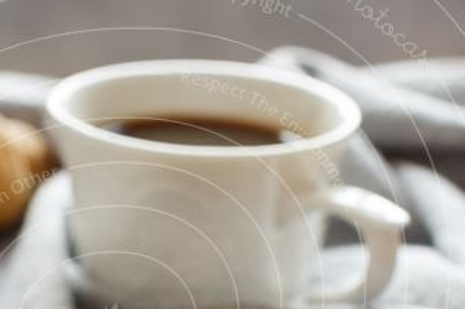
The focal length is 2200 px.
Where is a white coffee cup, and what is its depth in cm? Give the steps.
Position in the image: (214, 191)
Opposite edges: (59, 150), (402, 229)
Apparent size = sqrt((402 - 59)^2 + (229 - 150)^2) = 352 px
True size: about 10.5 cm
Depth = focal length * true size / apparent size = 2200 * 10.5 / 352 = 65.6 cm
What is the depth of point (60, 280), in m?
0.676
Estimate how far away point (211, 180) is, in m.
0.631
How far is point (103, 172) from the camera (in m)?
0.647
